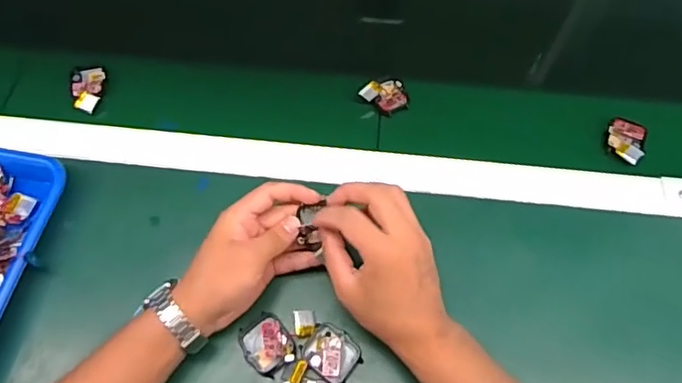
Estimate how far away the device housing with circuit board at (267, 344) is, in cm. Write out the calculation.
Endpoints: (258, 319), (291, 362)
Actual size ≈ 4.5 cm
Apparent size = √((291 - 258)² + (362 - 319)²) = 54 px
Focal length ≈ 540 px
Depth = focal length · actual size / apparent size = 540 · 4.5 / 54 = 45.0 cm
